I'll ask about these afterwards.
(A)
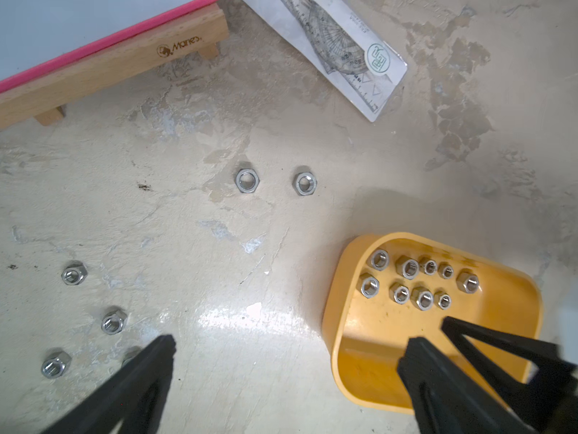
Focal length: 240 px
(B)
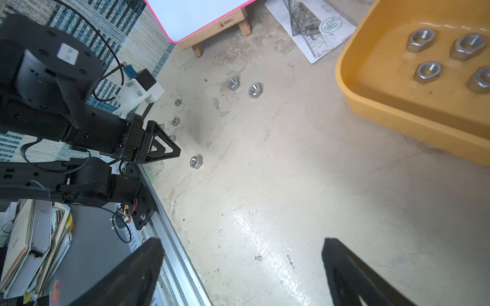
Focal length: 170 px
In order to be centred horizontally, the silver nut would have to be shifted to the left.
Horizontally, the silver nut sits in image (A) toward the left.
